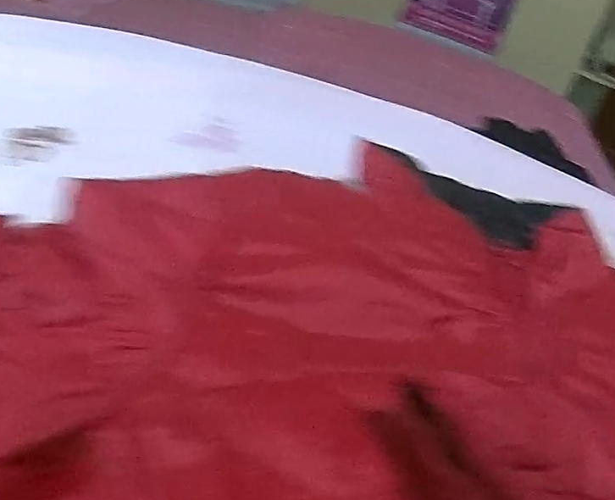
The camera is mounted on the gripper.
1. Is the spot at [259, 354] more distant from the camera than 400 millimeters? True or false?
false
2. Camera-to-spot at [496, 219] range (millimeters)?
approx. 401 millimeters
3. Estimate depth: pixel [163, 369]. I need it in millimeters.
approx. 221 millimeters
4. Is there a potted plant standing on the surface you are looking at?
No, there isn't.
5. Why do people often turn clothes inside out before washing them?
It helps protect the outer side from fading and rubbing.
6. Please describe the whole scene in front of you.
A large, wrinkled piece of red material with a black part at one edge lies across a white surface. Behind it is a pinkish surface with something dark on it, and a purple printed sheet is near the top. The picture is blurry, and a dark, indistinct shape shows over the red material near the bottom.
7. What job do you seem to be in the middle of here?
Possibly spreading out or handling red fabric
